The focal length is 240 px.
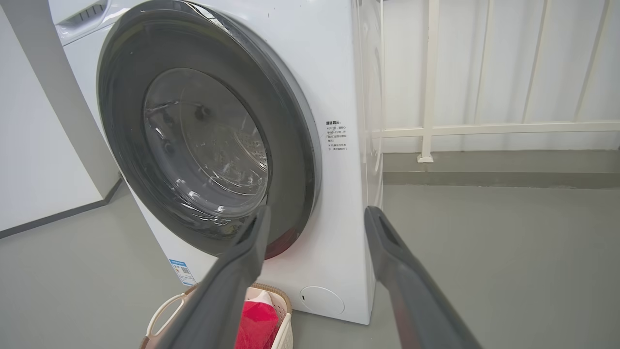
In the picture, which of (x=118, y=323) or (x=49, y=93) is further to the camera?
(x=49, y=93)

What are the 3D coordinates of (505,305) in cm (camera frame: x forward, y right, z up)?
(50.8, 44.2, -29.7)

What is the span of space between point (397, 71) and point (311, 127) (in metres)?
0.829

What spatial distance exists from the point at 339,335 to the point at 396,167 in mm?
742

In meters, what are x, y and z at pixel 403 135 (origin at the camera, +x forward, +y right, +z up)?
(1.038, 0.419, 0.161)

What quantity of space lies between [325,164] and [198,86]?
0.859 feet

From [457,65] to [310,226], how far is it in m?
0.926

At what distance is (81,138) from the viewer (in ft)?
4.386

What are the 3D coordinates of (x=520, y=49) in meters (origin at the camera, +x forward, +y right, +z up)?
(0.835, 0.784, 0.452)

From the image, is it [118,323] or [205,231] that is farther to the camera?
[118,323]

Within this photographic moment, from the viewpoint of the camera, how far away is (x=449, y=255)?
2.178 ft

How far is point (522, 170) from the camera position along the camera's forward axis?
0.891m

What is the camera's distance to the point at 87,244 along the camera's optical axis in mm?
1034

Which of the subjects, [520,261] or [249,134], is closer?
[249,134]

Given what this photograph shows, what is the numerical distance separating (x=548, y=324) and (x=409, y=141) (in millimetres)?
791

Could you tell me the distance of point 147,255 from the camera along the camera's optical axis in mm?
895

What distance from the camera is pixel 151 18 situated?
31.9 centimetres

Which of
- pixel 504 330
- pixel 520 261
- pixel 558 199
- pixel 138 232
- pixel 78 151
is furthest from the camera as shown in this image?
pixel 78 151

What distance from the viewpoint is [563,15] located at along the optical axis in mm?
747

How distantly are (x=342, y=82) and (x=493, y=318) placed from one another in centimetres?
58.3

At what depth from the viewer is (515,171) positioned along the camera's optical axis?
893 mm

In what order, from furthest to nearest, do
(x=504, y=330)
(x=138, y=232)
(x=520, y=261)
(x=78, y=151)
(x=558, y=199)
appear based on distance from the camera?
(x=78, y=151) → (x=138, y=232) → (x=558, y=199) → (x=520, y=261) → (x=504, y=330)

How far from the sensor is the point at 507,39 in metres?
0.836
